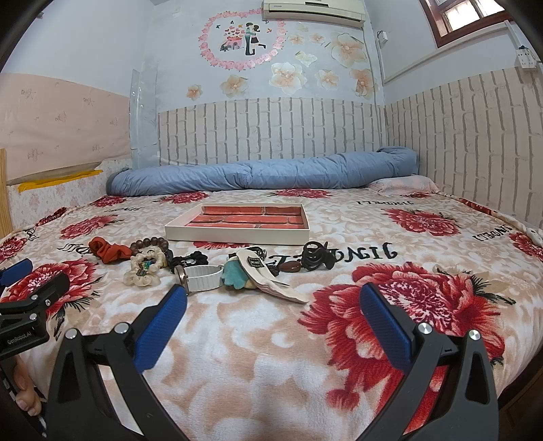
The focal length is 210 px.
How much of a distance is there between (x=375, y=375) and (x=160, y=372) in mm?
185

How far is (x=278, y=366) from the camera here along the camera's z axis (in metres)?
0.148

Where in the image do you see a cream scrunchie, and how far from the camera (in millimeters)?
(144, 268), 286 millimeters

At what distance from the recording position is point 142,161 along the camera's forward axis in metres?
1.435

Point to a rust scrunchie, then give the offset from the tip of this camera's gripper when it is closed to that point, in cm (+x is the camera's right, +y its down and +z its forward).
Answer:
(109, 250), offset (-31.7, 1.8, 18.4)

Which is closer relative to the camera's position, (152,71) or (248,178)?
(248,178)

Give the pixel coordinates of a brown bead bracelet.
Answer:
(149,243)

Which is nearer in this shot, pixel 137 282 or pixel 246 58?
pixel 137 282

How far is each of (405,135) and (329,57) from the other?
2.786 ft

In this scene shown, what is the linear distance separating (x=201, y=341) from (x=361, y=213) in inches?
23.22

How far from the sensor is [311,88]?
1.314 meters

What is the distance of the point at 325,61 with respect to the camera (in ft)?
4.050

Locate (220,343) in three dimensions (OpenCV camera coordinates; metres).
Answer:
(-0.048, 0.113, 0.169)

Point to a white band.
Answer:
(200, 280)

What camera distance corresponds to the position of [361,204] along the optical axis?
2.418 ft

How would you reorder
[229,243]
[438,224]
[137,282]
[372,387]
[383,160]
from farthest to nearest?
[383,160], [438,224], [229,243], [137,282], [372,387]

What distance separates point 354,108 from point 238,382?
1718mm

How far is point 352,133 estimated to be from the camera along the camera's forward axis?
1415 mm

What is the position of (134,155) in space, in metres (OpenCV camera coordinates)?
(-1.133, -0.551, 1.396)

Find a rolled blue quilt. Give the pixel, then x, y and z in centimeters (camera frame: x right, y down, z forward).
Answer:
(265, 173), at (-3.7, -26.2, 109.6)

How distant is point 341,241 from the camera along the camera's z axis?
42.5 cm

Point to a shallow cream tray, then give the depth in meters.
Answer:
(238,234), 0.431 meters

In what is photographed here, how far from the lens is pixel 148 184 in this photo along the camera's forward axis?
42.68 inches
